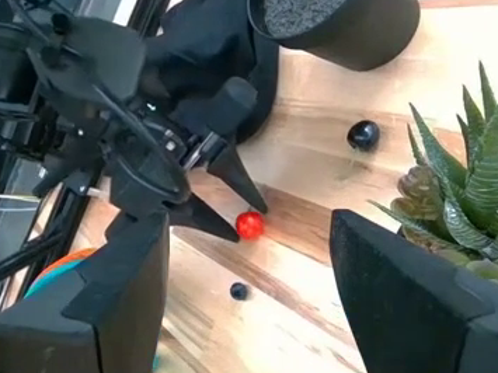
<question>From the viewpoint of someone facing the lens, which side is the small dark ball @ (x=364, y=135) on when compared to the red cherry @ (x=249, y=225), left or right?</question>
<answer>left</answer>
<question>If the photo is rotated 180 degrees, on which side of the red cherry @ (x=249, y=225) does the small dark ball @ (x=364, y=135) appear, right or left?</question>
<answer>left</answer>
